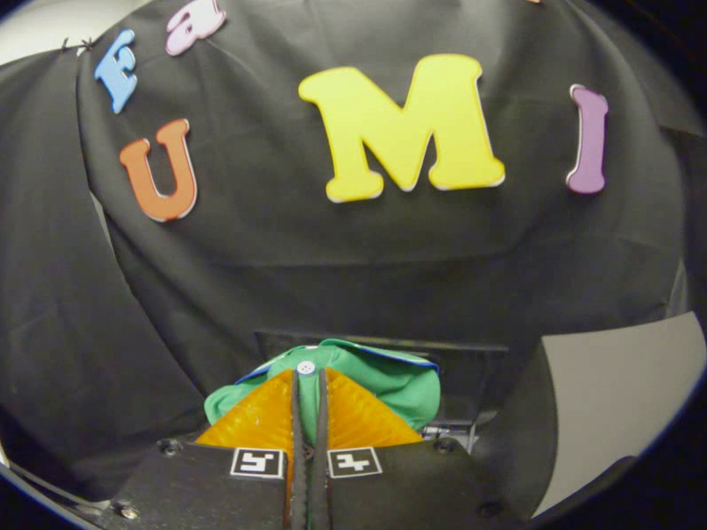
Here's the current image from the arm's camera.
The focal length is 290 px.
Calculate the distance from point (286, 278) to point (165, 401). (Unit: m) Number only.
0.806
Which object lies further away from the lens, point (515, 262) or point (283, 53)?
point (515, 262)
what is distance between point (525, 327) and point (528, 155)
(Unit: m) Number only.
0.501
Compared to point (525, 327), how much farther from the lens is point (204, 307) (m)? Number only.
0.139
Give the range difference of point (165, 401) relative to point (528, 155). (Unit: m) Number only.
0.358
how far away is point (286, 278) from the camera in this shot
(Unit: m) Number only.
0.704
